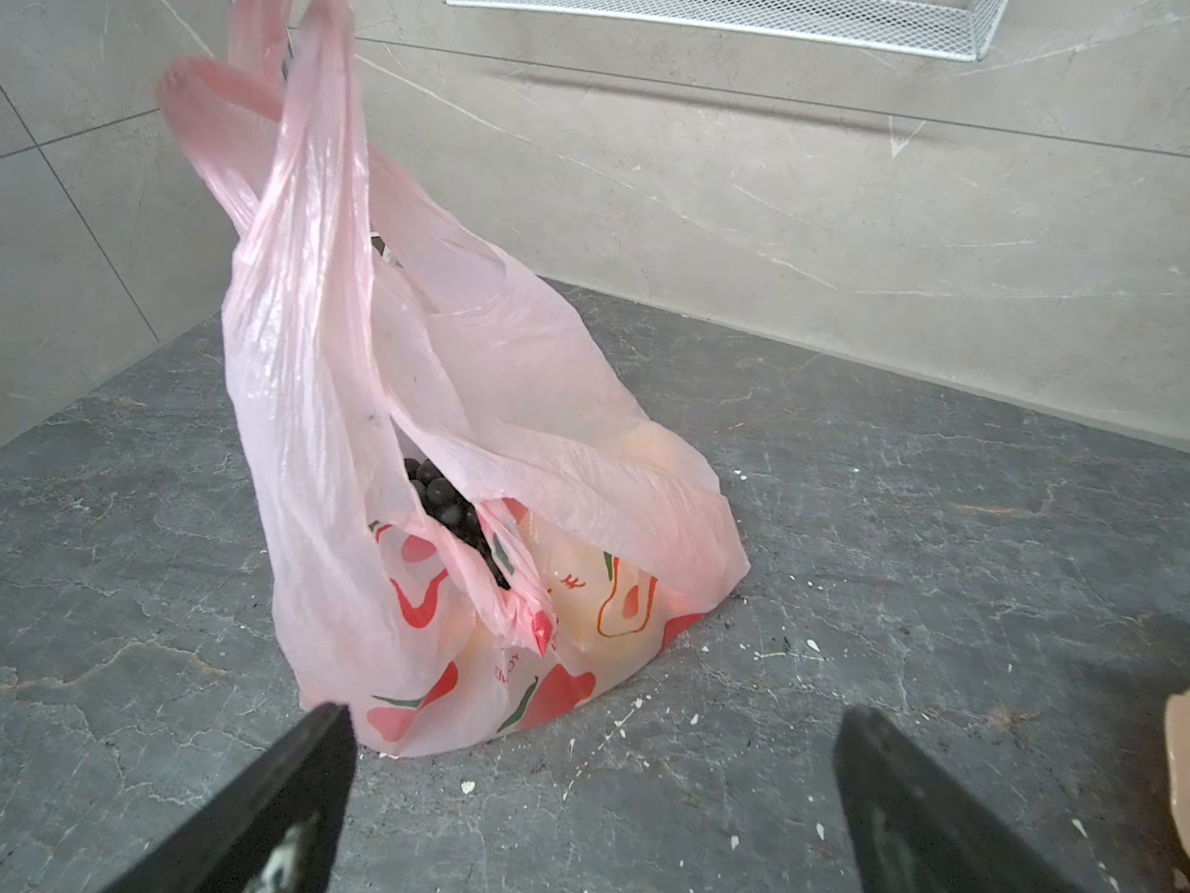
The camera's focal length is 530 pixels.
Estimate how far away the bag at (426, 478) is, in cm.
24.5
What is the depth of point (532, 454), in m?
0.246
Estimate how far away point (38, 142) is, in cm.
51.8
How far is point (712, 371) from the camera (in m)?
0.582
